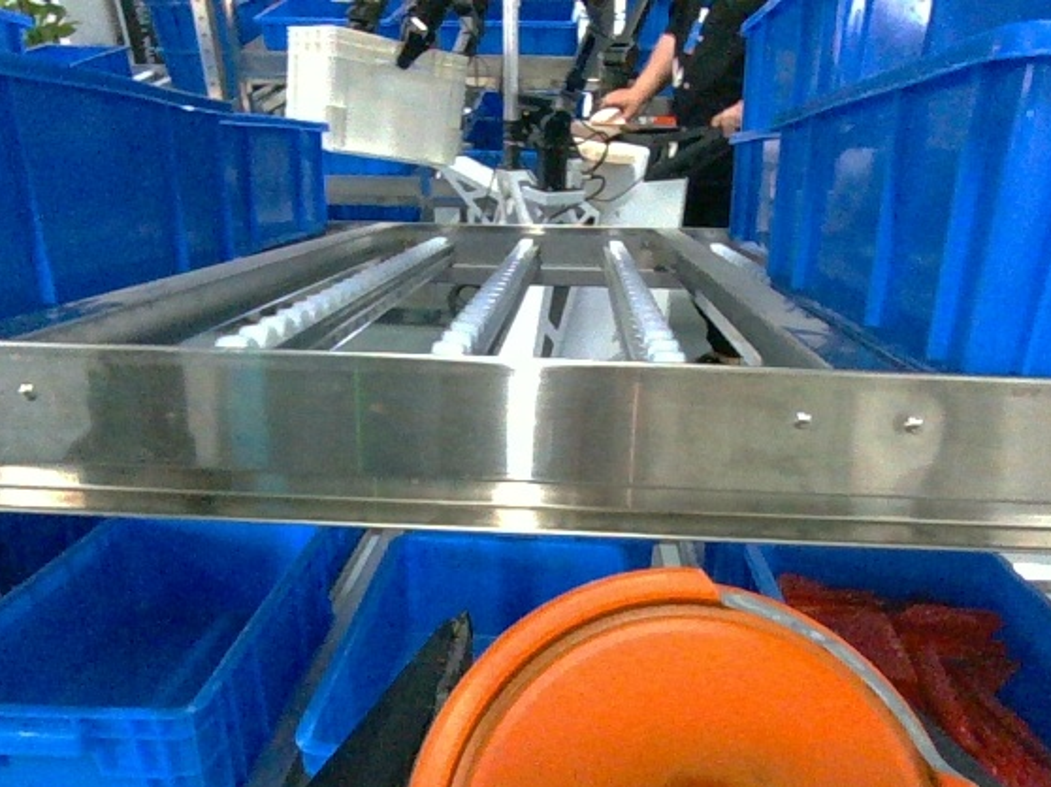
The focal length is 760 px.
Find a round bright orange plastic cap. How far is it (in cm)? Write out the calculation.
Pixel: (665, 742)
Edge pixels: (430, 736), (921, 736)
Size in pixels = 921 - 430 = 491 px
Actual size ≈ 4.4 cm
Distance = focal length · actual size / size in pixels = 760 · 4.4 / 491 = 6.8 cm
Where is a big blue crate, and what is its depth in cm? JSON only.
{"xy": [953, 215], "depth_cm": 38.0}
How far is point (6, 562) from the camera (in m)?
1.09
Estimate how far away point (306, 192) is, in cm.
113.0
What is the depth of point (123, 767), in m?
0.71
